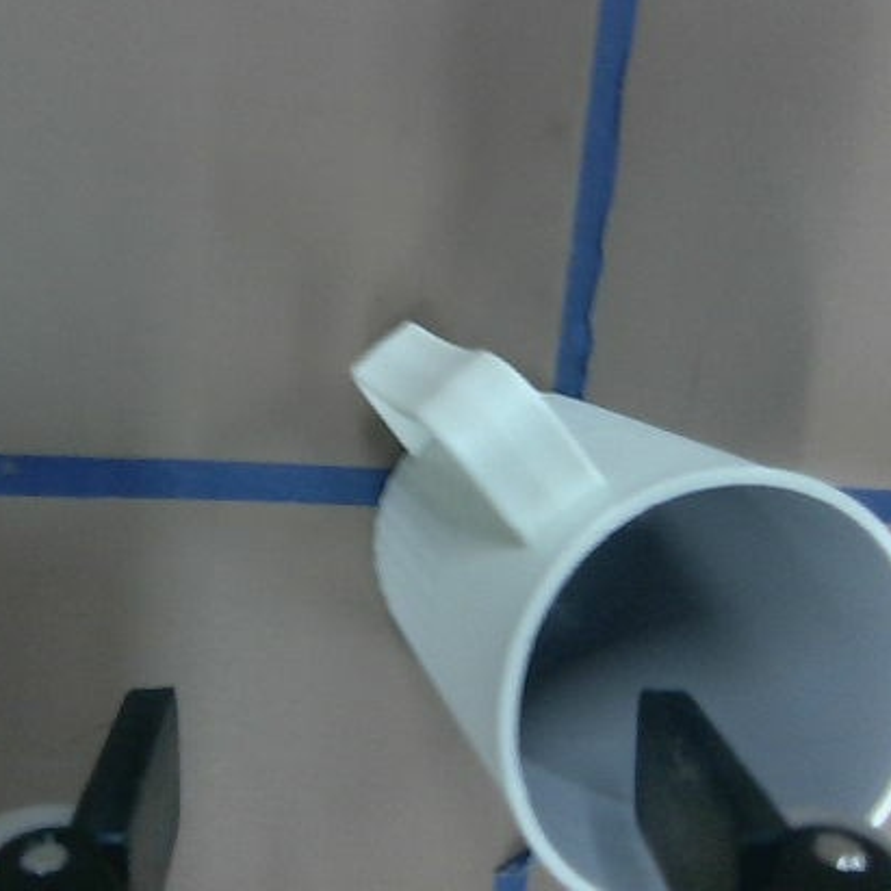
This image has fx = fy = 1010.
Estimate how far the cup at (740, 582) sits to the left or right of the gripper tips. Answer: right by 7.9 centimeters
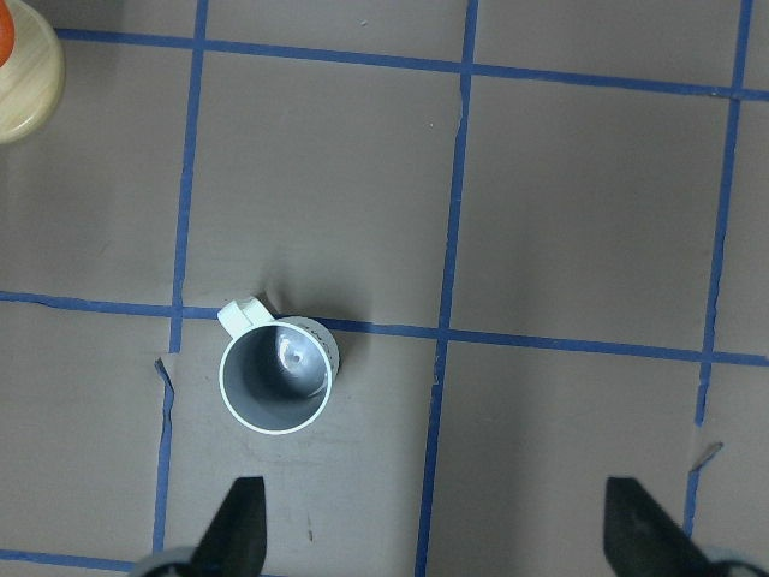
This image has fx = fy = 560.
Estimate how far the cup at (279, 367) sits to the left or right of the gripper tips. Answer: left by 11.2 centimeters
